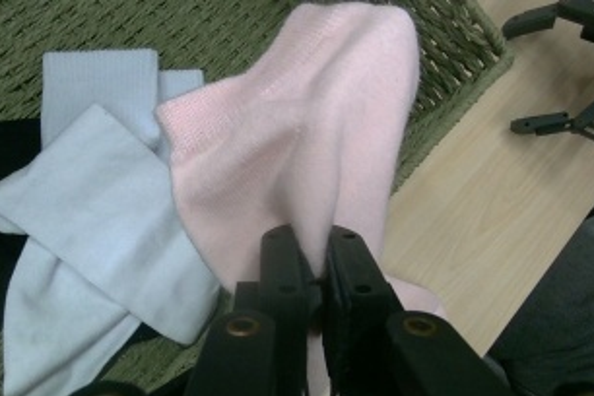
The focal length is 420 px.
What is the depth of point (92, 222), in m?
0.239
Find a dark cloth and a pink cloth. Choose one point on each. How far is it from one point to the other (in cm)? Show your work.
Dark cloth: at (593, 325), depth ≈ 44.2 cm
Pink cloth: at (286, 132), depth ≈ 10.5 cm
Offset in the image plane ≈ 36.0 cm
Depth offset = 44.2 − 10.5 = 33.7 cm
Distance = √(offset in the image plane² + depth offset²) = √(36.0² + 33.7²) = 49.3 cm
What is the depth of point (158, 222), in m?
0.254
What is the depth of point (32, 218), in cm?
23.1
